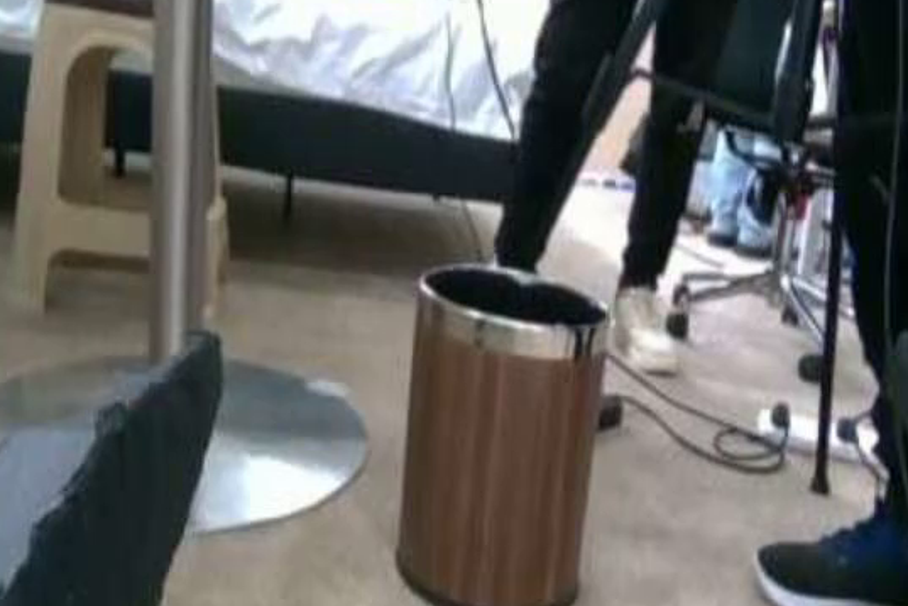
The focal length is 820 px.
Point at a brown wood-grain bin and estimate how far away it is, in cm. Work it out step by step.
Location: (508, 341)
Edges: (407, 436), (591, 455)
Span in the image = sqrt((591 - 407)^2 + (455 - 436)^2) = 185 px
Physical span: about 21.6 cm
Distance from the camera = focal length * physical span / span in the image = 820 * 21.6 / 185 = 95.7 cm
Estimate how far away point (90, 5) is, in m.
1.68
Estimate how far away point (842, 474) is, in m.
1.50
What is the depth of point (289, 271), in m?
2.10
